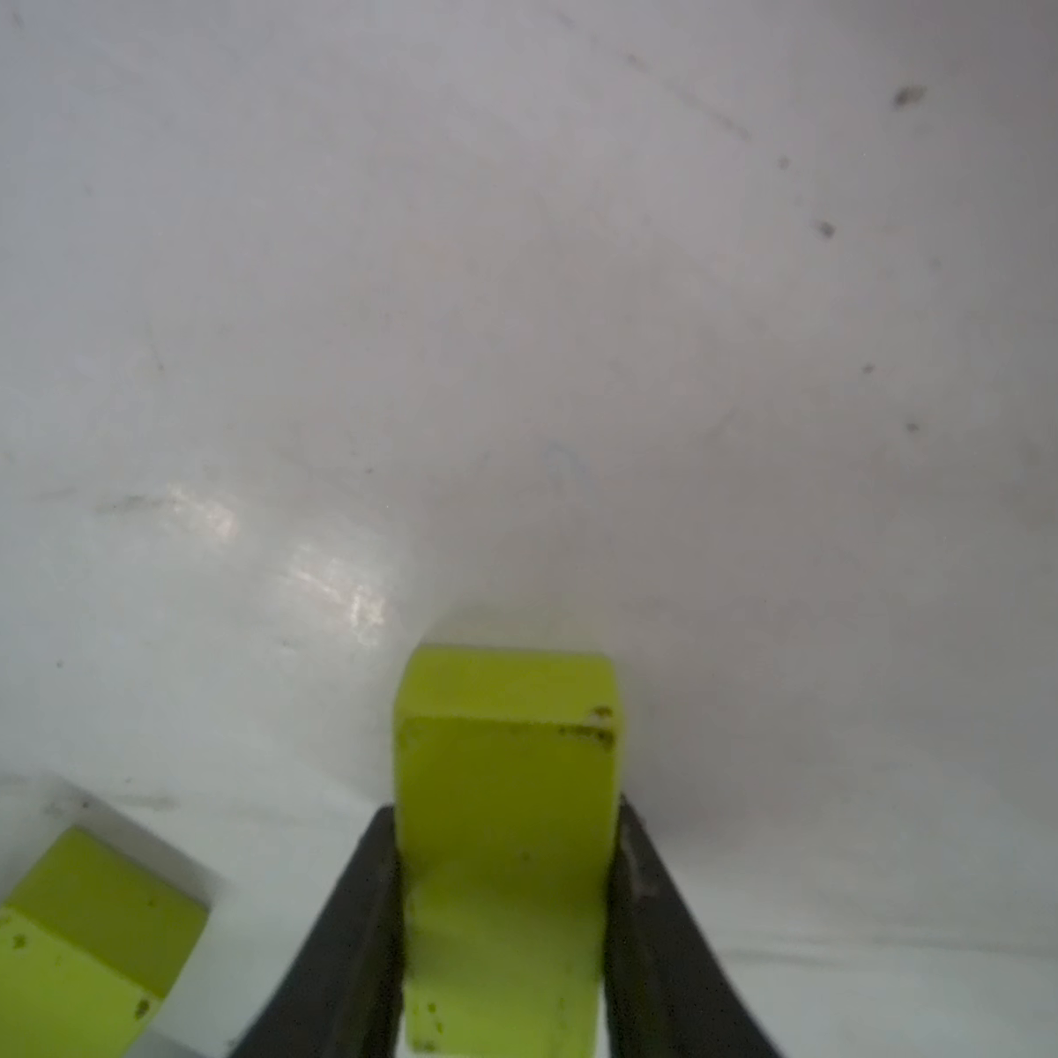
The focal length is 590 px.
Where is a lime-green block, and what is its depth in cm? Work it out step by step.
Pixel: (510, 721)
Edge pixels: (399, 848), (610, 860)
Size in the image = sqrt((610 - 399)^2 + (860 - 848)^2) = 211 px
Physical size ≈ 2.8 cm
Depth = focal length * physical size / size in the image = 590 * 2.8 / 211 = 7.8 cm
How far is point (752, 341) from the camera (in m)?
0.07
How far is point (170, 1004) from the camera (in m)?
0.12
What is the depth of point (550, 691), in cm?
7.9
